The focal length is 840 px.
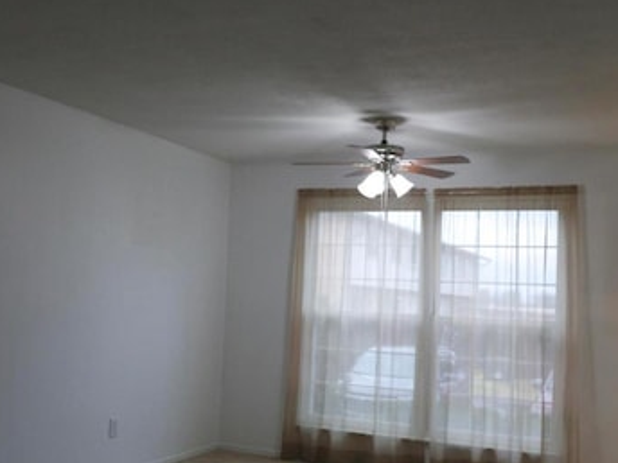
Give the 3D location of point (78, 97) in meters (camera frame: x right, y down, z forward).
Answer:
(-1.37, -0.80, 4.92)

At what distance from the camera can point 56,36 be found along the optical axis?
3738 millimetres

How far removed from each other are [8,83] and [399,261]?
3261mm

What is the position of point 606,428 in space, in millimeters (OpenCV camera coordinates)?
(2048, 1364, 6008)

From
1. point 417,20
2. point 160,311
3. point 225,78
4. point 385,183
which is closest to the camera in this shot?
point 417,20

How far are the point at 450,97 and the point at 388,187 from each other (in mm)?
880

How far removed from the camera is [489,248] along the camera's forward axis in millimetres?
6310

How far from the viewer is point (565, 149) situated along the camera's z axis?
620 cm

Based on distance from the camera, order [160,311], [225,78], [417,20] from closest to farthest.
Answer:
[417,20] < [225,78] < [160,311]

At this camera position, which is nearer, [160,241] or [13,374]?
[13,374]

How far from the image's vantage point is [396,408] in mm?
6504

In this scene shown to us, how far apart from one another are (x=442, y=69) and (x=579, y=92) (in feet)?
2.88

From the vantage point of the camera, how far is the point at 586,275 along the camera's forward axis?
6.11m

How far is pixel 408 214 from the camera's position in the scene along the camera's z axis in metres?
6.58

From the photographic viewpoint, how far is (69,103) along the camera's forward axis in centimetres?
508

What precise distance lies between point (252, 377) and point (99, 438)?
5.75 feet

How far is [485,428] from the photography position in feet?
20.4

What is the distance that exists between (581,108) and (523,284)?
66.8 inches

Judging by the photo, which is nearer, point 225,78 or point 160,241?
point 225,78

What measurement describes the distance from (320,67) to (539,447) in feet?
11.2

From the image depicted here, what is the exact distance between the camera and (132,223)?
19.3 ft

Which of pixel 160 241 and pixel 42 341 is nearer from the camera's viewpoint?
pixel 42 341

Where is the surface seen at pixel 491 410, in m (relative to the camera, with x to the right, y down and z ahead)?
(1.31, 1.30, 6.22)
